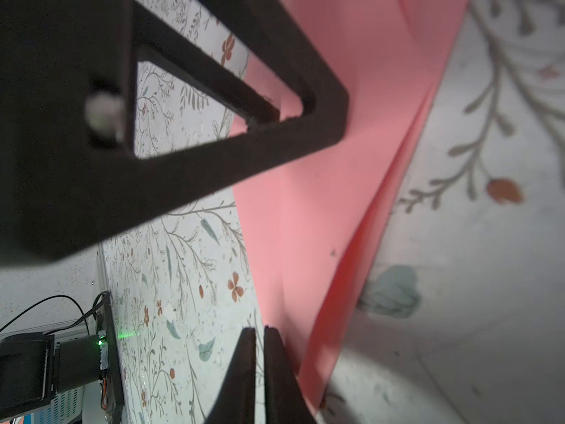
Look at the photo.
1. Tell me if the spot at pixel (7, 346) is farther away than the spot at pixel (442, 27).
yes
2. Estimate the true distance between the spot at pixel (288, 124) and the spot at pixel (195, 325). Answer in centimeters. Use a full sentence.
The spot at pixel (288, 124) and the spot at pixel (195, 325) are 15.0 cm apart.
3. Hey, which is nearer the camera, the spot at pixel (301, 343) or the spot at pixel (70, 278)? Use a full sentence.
Comparing the spot at pixel (301, 343) and the spot at pixel (70, 278), the smaller distance from the camera belongs to the spot at pixel (301, 343).
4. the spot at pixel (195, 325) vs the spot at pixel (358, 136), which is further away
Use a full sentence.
As for the spot at pixel (195, 325) and the spot at pixel (358, 136), the farther away is the spot at pixel (195, 325).
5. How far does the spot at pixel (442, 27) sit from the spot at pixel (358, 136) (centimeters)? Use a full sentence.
From the spot at pixel (358, 136) to the spot at pixel (442, 27) it is 3.2 cm.
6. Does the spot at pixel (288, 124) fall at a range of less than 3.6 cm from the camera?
no
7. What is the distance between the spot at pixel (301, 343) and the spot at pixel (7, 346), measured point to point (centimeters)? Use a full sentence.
The spot at pixel (301, 343) and the spot at pixel (7, 346) are 38.2 cm apart.
